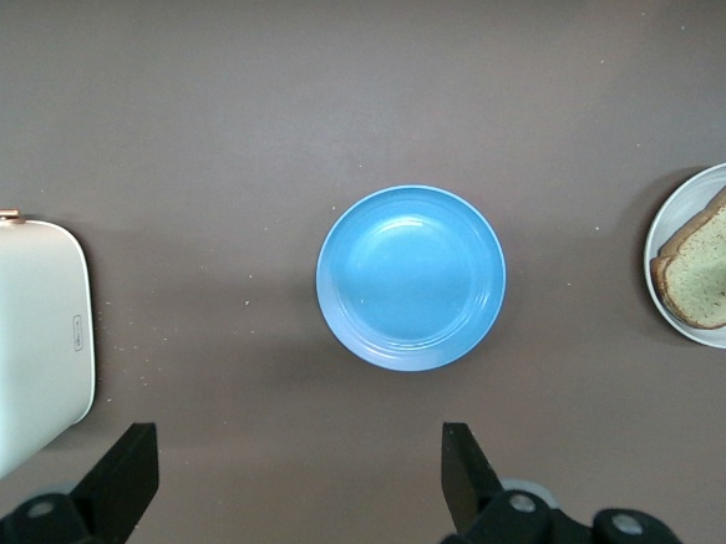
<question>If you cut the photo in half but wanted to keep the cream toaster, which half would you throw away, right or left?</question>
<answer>right</answer>
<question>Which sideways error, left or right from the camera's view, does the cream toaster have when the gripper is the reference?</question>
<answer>left</answer>
